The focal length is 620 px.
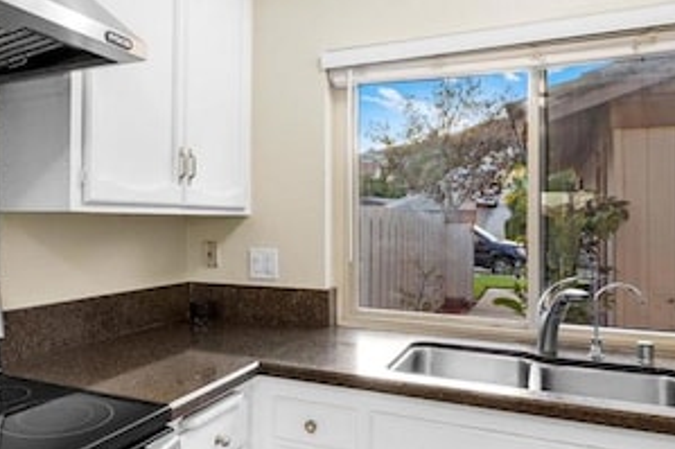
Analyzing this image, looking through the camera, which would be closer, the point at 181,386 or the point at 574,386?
the point at 181,386

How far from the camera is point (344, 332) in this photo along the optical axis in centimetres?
230

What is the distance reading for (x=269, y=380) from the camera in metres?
1.80

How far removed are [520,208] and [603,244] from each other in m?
0.27

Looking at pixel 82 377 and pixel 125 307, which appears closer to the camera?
pixel 82 377

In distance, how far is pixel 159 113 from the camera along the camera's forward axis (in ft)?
5.86

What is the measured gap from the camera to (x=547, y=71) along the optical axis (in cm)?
225

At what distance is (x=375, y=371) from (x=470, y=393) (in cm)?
27

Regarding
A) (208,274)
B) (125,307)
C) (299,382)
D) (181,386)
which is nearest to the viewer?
(181,386)

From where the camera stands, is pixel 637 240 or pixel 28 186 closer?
pixel 28 186

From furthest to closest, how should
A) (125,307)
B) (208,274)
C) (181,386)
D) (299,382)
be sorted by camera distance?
1. (208,274)
2. (125,307)
3. (299,382)
4. (181,386)

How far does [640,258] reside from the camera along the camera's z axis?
7.14 ft

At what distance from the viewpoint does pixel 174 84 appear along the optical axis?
1.87m

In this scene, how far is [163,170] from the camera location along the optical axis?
5.94ft

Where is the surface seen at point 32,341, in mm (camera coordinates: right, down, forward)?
(-892, 344, 1683)

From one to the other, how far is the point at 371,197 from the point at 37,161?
4.31ft

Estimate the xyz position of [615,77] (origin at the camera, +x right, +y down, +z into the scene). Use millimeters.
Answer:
(867, -479, 2201)

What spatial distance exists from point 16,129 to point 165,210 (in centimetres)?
50

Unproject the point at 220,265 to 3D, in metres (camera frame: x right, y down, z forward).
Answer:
(-0.50, 0.17, 2.49)

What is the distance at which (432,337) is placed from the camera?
7.47 ft

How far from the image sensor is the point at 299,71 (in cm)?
240

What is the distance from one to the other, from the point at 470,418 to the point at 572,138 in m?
1.08

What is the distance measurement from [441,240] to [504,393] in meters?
0.85
